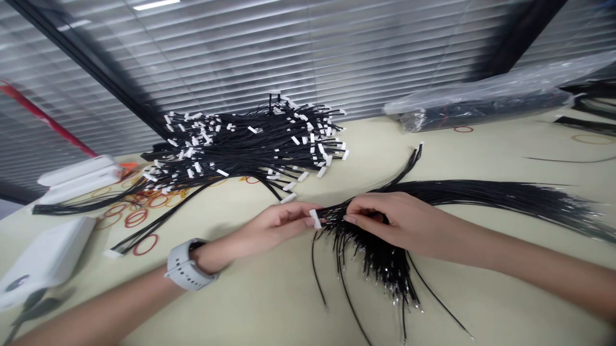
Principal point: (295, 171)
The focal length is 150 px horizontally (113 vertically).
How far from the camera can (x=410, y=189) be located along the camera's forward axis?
0.228 m

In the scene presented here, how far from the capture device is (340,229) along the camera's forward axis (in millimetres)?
206

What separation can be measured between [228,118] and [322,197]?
1.261 ft

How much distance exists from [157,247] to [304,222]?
0.775 feet

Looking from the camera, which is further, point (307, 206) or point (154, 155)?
point (154, 155)

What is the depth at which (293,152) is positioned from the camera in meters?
0.356

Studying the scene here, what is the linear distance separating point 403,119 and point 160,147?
2.568 ft

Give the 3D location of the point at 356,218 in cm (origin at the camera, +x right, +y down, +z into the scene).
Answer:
(7.0, 7.2, 17.5)

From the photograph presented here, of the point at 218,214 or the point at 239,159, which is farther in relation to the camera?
the point at 239,159

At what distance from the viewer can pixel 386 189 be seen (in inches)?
9.28

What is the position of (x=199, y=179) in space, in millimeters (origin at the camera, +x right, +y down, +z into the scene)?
(-229, 23, 357)

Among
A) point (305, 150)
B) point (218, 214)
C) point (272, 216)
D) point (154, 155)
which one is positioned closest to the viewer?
point (272, 216)

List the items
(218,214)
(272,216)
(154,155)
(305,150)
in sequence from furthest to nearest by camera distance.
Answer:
1. (154,155)
2. (305,150)
3. (218,214)
4. (272,216)

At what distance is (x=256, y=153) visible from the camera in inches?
14.47

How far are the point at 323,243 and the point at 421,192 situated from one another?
173mm

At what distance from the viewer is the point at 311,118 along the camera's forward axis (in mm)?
421

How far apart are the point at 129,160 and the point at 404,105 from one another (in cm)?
88.7

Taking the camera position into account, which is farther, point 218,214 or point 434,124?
point 434,124

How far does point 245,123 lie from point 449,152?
1.610 feet

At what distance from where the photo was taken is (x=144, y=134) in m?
0.573

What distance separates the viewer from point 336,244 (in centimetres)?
19.1

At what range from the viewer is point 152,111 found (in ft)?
1.527

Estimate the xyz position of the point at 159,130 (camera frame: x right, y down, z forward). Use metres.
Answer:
(-0.459, -0.184, 0.510)
